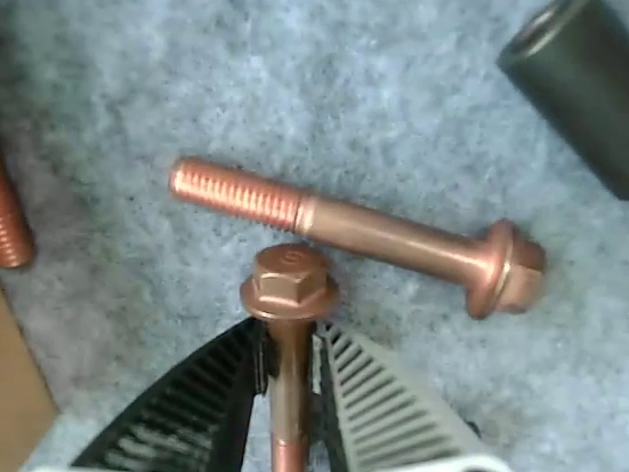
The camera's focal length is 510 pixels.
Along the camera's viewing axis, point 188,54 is 10.1 cm out.
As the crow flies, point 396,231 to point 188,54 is 5.3 cm.
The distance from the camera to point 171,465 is 8.2 cm.
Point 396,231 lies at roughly 10.2 cm from the camera.
